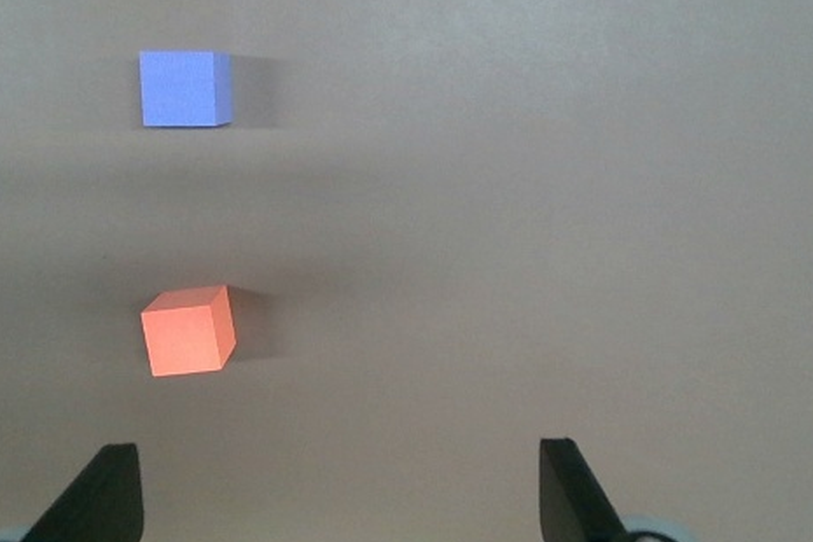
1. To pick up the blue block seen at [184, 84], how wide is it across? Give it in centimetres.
7.0 centimetres
